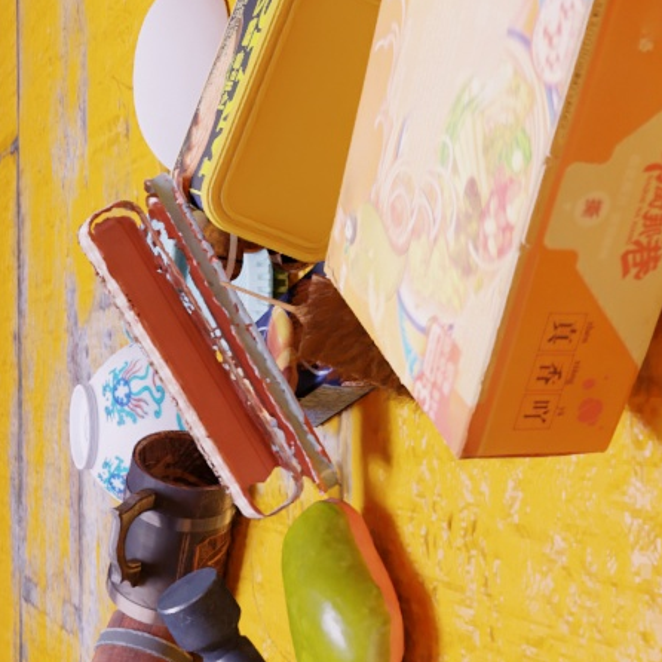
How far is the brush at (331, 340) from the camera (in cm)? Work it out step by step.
Opposite edges: (311, 269), (399, 395)
True size across the view ≈ 7.3 cm
Size in pixels = √((399 - 311)² + (395 - 269)²) = 154 px
Focal length ≈ 1360 px
Depth = focal length · true size / size in pixels = 1360 · 7.3 / 154 = 64.5 cm
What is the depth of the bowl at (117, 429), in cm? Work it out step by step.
Opposite edges: (159, 375), (76, 467)
True size across the view ≈ 9.5 cm
Size in pixels = √((159 - 76)² + (467 - 375)²) = 124 px
Depth = focal length · true size / size in pixels = 1360 · 9.5 / 124 = 104.2 cm
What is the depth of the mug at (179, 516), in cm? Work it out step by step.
Opposite edges: (184, 431), (152, 624)
True size across the view ≈ 13.0 cm
Size in pixels = √((184 - 152)² + (624 - 431)²) = 196 px
Depth = focal length · true size / size in pixels = 1360 · 13.0 / 196 = 90.2 cm
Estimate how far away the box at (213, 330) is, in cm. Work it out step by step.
Opposite edges: (119, 200), (294, 501)
True size across the view ≈ 17.8 cm
Size in pixels = √((294 - 119)² + (501 - 200)²) = 348 px
Depth = focal length · true size / size in pixels = 1360 · 17.8 / 348 = 69.6 cm
